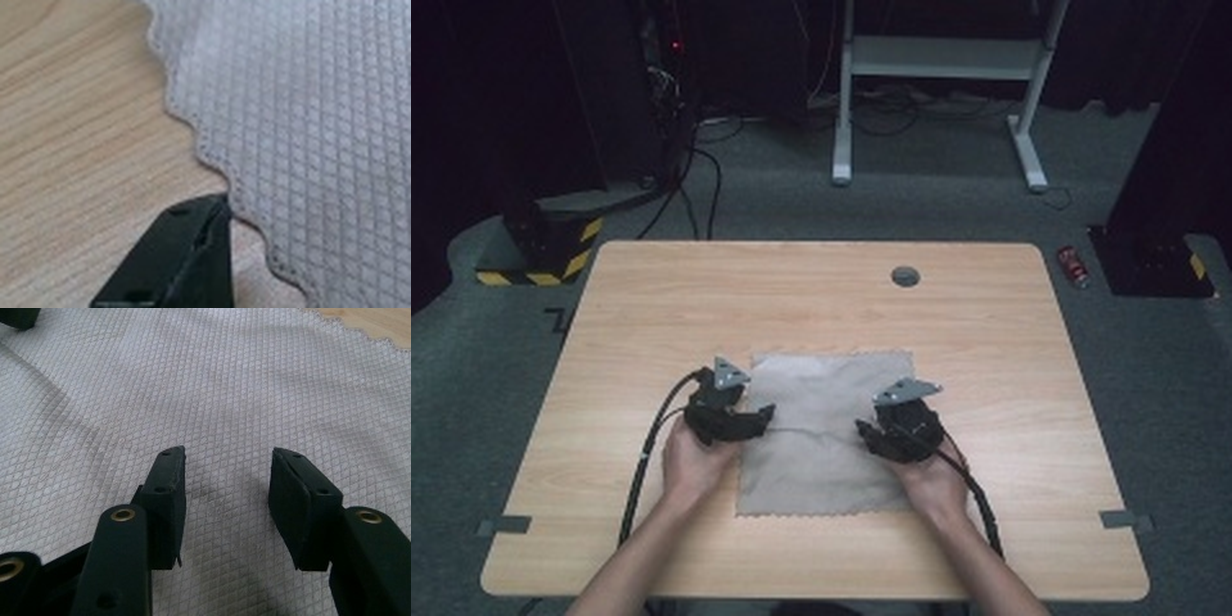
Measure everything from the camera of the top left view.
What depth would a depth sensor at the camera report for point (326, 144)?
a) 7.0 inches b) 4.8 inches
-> b
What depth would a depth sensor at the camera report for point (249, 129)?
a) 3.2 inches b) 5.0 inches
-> b
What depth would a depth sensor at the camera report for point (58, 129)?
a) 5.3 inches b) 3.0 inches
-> a
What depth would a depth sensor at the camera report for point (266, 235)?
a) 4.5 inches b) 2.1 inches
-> a
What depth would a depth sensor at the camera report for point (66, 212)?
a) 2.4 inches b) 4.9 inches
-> b
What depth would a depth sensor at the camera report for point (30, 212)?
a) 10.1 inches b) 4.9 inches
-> b
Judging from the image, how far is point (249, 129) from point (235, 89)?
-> 0.4 inches.
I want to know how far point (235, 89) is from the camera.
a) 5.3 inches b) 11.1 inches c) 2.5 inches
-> a
